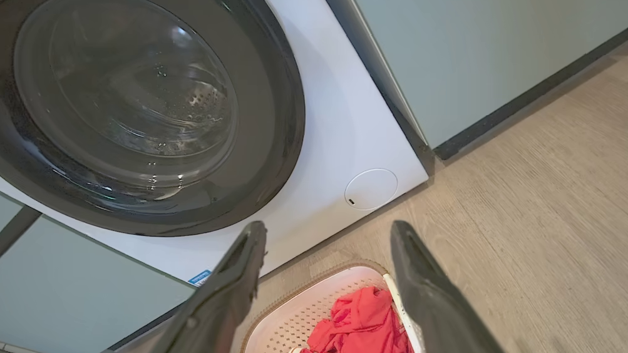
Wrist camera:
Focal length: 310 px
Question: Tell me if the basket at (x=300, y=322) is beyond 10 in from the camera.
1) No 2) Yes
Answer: 2)

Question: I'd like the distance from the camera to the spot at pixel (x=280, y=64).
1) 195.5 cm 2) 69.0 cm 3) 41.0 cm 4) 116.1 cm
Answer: 3)

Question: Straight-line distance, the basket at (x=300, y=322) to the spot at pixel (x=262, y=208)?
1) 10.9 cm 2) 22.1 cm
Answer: 2)

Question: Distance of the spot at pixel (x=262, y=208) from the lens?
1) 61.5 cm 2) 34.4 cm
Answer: 1)

